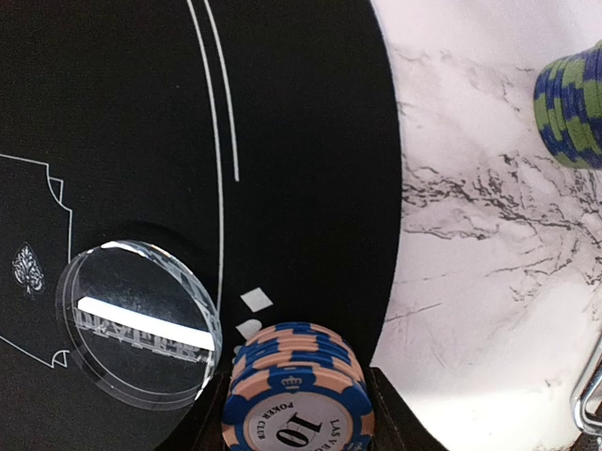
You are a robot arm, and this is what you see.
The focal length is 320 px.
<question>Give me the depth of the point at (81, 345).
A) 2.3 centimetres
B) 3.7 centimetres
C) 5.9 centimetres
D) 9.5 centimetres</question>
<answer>D</answer>
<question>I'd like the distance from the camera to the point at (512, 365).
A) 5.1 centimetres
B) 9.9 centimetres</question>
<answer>B</answer>
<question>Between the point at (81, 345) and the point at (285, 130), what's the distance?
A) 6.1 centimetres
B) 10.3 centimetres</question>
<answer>B</answer>
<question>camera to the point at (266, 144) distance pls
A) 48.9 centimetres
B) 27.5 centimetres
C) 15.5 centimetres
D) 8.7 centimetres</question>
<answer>D</answer>
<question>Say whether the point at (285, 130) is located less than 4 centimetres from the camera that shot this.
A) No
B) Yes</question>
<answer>A</answer>
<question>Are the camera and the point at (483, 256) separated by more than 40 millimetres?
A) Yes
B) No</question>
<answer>A</answer>
